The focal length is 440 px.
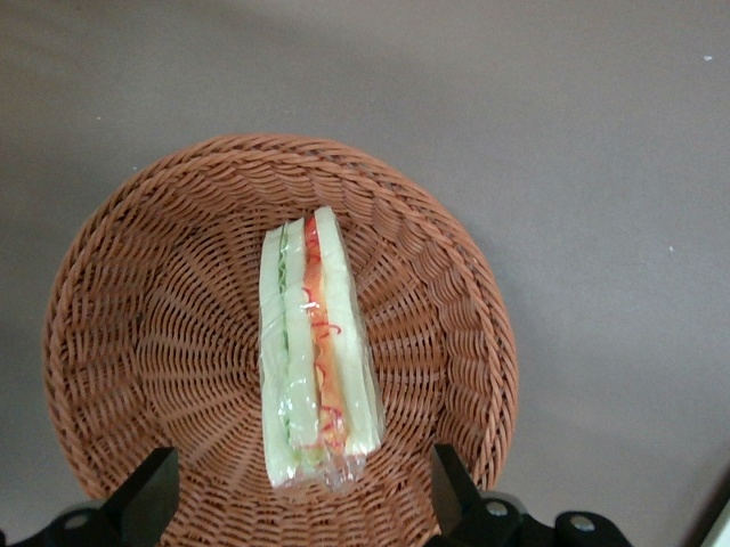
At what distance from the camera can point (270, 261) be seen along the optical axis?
255 mm

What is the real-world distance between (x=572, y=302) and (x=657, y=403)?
0.093m

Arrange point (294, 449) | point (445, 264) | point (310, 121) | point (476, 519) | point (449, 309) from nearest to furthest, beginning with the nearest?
point (476, 519), point (294, 449), point (445, 264), point (449, 309), point (310, 121)

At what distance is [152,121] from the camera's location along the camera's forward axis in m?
0.308

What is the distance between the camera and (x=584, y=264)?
29.6cm

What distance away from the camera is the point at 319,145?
244mm

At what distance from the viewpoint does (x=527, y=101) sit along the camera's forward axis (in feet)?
0.947

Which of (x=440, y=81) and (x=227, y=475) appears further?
(x=227, y=475)

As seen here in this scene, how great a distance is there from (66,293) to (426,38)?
27.7 centimetres

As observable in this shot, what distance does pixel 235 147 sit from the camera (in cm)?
25.1

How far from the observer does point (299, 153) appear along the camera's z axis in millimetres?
248

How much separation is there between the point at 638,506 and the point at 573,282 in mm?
168

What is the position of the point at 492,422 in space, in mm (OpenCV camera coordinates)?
(70, 81, 250)

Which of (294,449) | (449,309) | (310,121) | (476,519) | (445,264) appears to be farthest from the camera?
(310,121)

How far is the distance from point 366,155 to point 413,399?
6.41 inches

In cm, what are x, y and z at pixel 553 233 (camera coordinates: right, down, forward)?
(12.4, -3.1, 29.6)

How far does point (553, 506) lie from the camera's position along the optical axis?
315 millimetres

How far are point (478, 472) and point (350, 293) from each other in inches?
5.08

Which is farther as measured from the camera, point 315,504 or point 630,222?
point 315,504

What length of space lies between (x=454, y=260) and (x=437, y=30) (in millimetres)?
160

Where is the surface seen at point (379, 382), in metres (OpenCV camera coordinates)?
(0.007, 0.069, 0.295)

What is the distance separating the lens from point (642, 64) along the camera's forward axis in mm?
281
